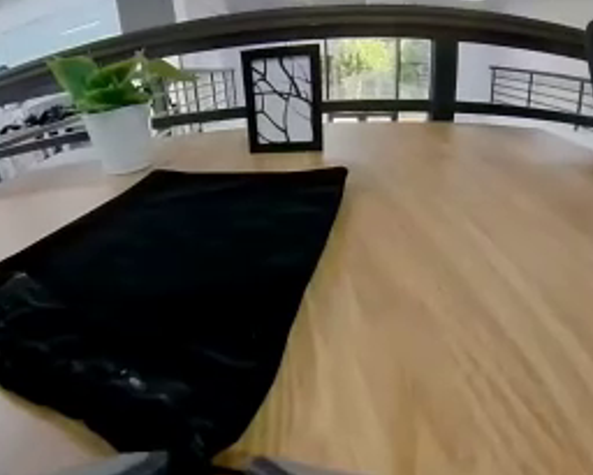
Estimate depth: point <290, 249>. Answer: 23.9 centimeters.
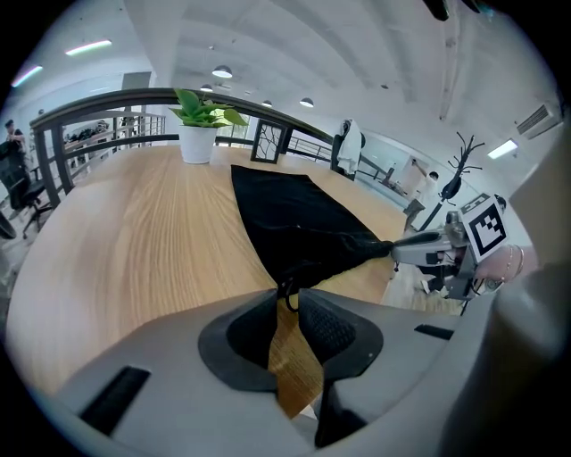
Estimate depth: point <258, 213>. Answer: 19.5 centimeters.
